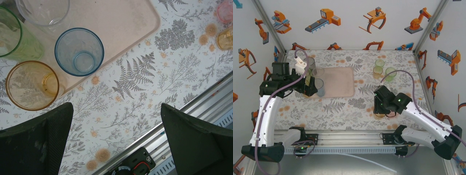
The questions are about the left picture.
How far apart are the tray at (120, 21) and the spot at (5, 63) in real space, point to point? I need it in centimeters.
I get 31.6 cm.
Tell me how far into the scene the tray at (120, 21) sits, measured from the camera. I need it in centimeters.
It's roughly 39.1 cm from the lens.
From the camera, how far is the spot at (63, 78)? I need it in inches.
Roughly 14.7 in.
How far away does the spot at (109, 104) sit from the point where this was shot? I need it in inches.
About 15.7 in.
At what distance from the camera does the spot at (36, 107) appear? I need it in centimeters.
Depth: 24.6 cm.
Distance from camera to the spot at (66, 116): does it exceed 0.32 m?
no
